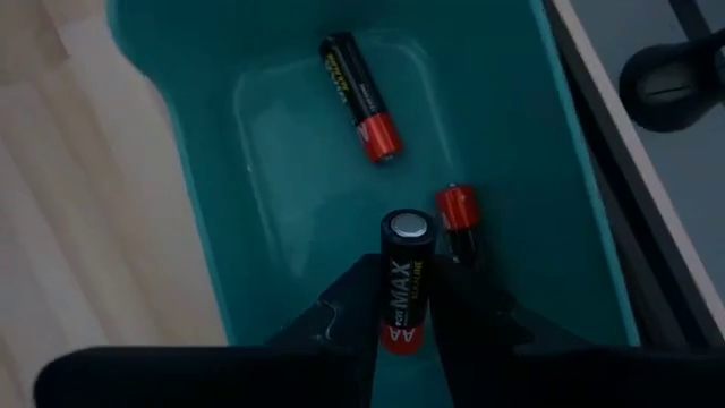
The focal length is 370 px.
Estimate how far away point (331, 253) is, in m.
0.145
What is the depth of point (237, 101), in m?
0.140
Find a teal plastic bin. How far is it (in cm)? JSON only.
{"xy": [292, 197], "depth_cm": 14.4}
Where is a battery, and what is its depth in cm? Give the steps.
Position in the image: (343, 60)
Opposite edges: (331, 34), (388, 157)
Size in the image = √((388 - 331)² + (157 - 34)²) = 136 px
Physical size ≈ 5.0 cm
Depth = focal length · physical size / size in the image = 370 · 5.0 / 136 = 13.6 cm
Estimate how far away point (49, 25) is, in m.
0.149
